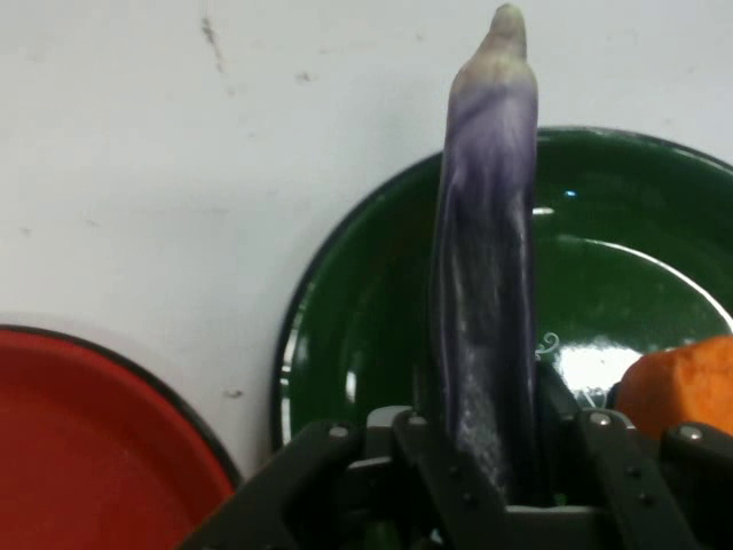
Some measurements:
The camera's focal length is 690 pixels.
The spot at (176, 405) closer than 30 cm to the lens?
yes
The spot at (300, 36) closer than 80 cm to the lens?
yes
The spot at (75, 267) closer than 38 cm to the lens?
yes
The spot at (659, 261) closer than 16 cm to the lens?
no
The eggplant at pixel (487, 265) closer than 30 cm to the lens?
yes
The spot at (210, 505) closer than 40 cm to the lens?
yes
